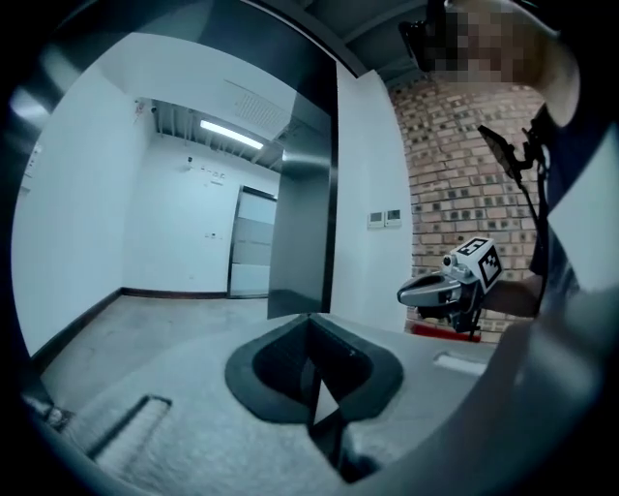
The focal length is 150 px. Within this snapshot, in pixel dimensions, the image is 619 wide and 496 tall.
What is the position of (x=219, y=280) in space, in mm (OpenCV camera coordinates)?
(-1934, 783, 2808)

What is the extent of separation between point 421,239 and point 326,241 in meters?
0.595

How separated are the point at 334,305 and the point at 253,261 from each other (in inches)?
123.32

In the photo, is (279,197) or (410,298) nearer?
(410,298)

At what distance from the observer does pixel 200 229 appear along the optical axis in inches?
101.81

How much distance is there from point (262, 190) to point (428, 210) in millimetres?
3550

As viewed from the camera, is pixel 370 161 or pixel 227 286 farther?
pixel 227 286

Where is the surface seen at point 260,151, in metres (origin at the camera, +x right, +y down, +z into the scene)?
(-1.067, -2.048, 2.832)

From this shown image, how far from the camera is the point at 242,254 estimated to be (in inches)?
125.23

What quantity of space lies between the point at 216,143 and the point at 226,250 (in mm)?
2441

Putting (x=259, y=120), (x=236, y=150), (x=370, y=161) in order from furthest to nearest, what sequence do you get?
(x=236, y=150)
(x=259, y=120)
(x=370, y=161)

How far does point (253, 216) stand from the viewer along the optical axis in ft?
11.074

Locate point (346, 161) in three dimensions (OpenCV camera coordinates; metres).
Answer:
(0.182, -0.399, 0.637)

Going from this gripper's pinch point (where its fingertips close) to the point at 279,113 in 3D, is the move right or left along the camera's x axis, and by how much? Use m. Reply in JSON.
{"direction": "left", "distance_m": 0.366}

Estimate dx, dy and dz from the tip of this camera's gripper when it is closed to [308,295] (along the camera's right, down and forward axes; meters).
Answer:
(-0.012, 0.153, 0.450)

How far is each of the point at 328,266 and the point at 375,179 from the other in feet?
1.901

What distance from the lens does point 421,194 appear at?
712 mm

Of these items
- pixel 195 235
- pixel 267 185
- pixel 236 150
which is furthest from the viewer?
pixel 267 185

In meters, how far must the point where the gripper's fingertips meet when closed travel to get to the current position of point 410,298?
0.188

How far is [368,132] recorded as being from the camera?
75.5 cm

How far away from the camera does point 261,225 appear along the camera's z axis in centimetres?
350.8

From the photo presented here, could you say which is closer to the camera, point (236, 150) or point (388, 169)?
point (388, 169)

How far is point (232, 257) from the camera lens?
3.032 metres

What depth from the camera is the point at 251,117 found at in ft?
4.674

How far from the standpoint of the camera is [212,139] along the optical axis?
2.431 meters

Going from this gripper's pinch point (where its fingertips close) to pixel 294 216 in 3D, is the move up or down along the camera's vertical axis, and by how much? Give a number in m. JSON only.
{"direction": "up", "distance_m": 0.188}

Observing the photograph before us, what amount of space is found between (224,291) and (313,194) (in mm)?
3188
